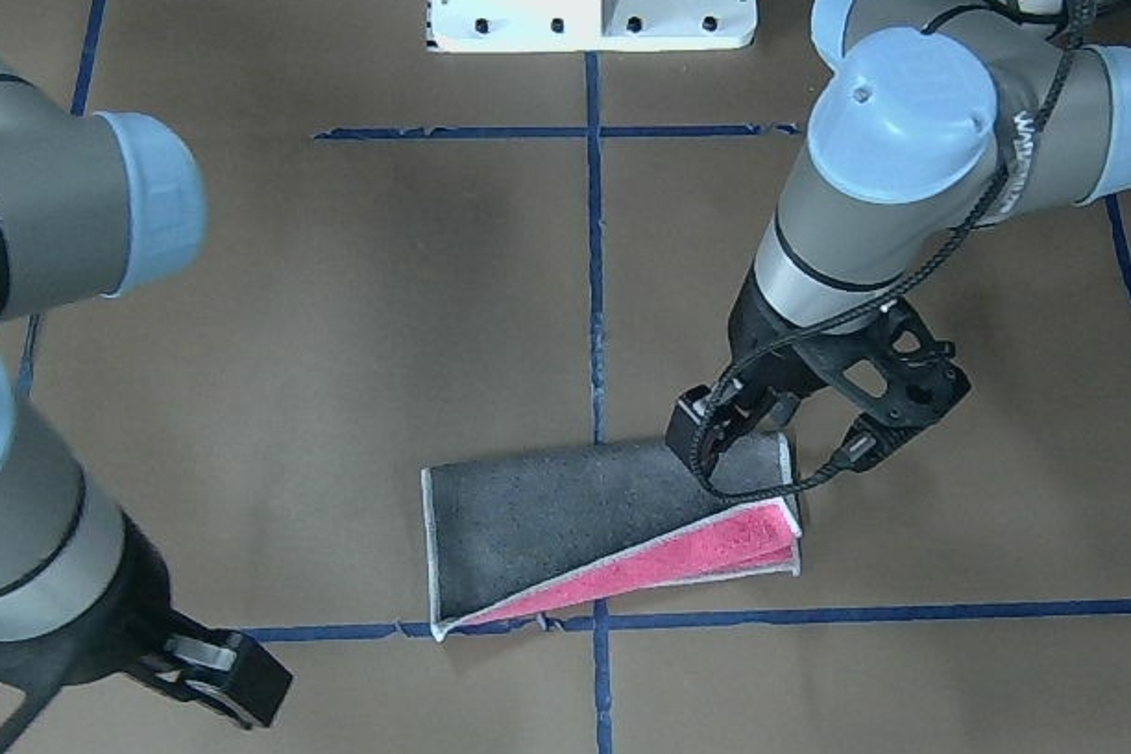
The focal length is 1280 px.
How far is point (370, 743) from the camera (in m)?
0.80
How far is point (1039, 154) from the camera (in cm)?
60.1
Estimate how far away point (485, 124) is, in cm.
99.1
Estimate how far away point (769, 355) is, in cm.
70.9
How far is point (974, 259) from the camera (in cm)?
96.6
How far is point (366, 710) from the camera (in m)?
0.81
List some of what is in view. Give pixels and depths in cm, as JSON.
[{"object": "pink towel", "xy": [518, 535], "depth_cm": 85.0}]
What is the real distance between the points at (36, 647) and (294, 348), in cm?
43.8
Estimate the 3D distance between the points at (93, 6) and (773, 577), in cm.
71.5
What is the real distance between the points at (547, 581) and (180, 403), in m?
0.29
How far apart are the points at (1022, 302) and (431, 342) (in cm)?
43.6
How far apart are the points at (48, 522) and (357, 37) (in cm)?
68.6
